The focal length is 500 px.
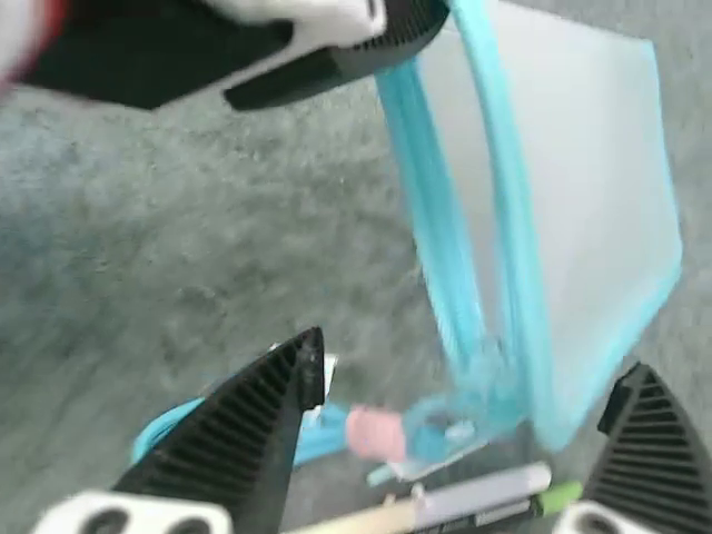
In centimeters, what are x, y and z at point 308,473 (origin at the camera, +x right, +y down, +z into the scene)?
(-2.5, 8.8, 21.5)

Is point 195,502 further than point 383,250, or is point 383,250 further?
point 383,250

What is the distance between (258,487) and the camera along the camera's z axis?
82 mm

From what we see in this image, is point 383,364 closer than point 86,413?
No

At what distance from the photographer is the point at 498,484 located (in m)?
0.229

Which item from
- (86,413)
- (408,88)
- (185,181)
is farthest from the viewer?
(185,181)

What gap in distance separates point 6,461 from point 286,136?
0.571 ft

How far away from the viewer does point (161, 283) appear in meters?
0.212

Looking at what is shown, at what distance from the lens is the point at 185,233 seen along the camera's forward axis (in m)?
0.218

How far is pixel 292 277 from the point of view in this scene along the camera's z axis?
227 mm

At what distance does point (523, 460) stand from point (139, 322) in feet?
0.612

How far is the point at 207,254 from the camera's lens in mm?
219

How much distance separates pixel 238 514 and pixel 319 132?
7.71 inches

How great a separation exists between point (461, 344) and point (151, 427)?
138 millimetres

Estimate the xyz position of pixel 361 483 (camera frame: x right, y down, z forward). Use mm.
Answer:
(-3, 95, 220)

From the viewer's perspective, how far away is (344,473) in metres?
0.219

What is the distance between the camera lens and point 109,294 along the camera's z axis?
0.677 ft
